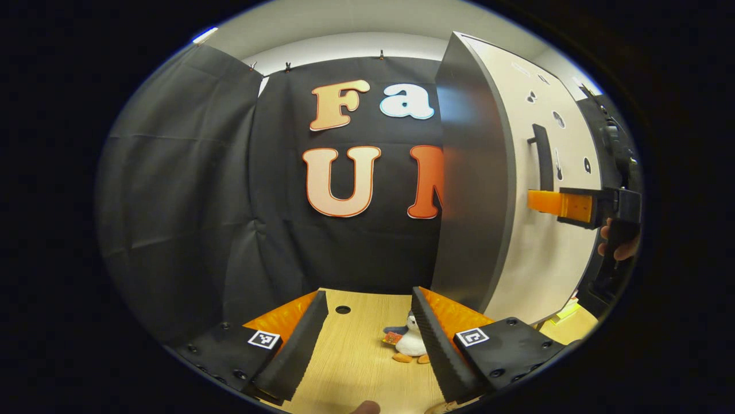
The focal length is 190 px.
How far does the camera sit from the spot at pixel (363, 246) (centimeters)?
approx. 74.4 centimetres
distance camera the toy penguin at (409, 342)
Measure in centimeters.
approx. 33.7 centimetres
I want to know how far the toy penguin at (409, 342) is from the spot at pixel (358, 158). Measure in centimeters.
approx. 72.0 centimetres
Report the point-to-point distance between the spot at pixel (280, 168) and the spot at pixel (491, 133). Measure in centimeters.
approx. 80.3 centimetres
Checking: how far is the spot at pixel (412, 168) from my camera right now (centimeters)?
approx. 68.7 centimetres
